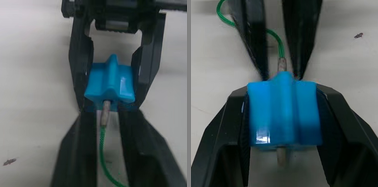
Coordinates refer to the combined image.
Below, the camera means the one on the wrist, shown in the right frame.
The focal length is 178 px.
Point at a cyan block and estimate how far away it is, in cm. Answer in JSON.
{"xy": [282, 112], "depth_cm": 7.0}
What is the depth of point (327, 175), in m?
0.07
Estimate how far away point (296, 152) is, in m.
0.09
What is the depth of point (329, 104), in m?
0.07
